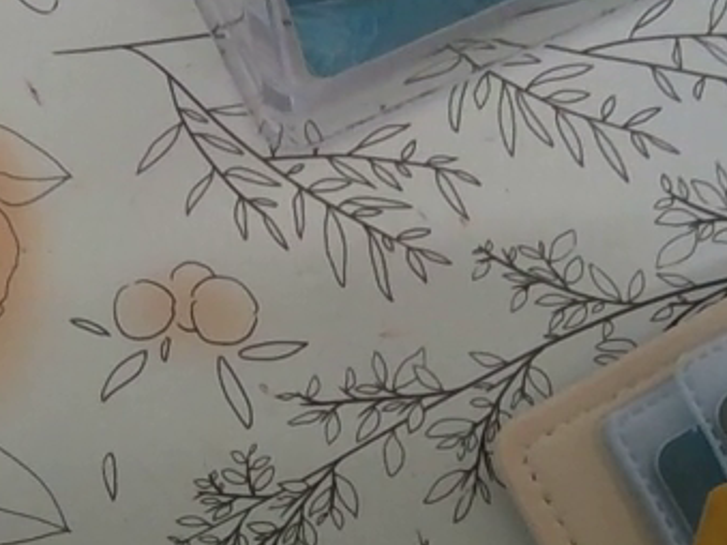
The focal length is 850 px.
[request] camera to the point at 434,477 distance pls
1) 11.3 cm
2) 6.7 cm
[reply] 1
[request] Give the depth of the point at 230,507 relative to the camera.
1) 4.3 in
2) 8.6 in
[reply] 1
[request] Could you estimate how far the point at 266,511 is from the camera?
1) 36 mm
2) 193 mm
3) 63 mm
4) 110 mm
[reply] 4
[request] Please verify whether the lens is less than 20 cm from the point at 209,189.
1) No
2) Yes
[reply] 2
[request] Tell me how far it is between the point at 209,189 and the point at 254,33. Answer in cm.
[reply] 2.2 cm.
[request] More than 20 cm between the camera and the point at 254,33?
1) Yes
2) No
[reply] 2
